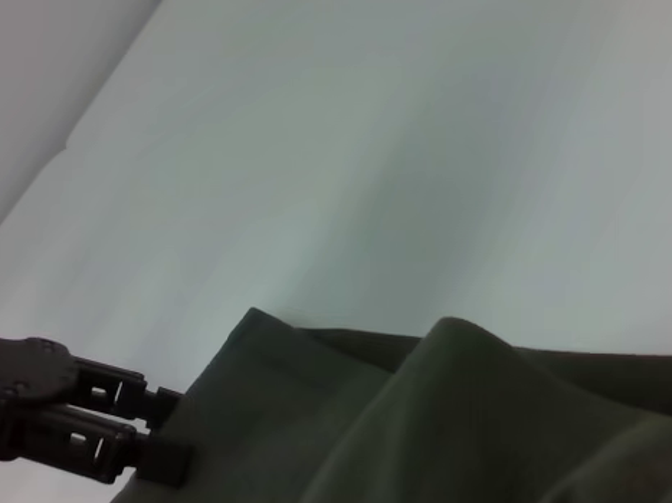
**Between pixel [193, 180] and pixel [223, 187], how far is it in cm? Leave out the unit.**
4.9

**For the log: distance between pixel [183, 360] and pixel [81, 263] in cm? Leave out the unit.**
22.1

**What's the range from the camera to pixel [497, 39] in cm? Leave out the unit.**
44.9

**How much larger is the depth of pixel [81, 263] than that of pixel [595, 390] in cm? Leave out the unit.**
36.4

**Give me the direct distance from pixel [497, 39] to pixel [595, 390]. (in cm) Leave out the unit.**
23.3

**delta depth pixel [193, 180] vs pixel [183, 360] in cm? Leave out the unit.**
14.7

**Depth of pixel [223, 187] from the viewer in cm? Leave out the unit.**
55.5

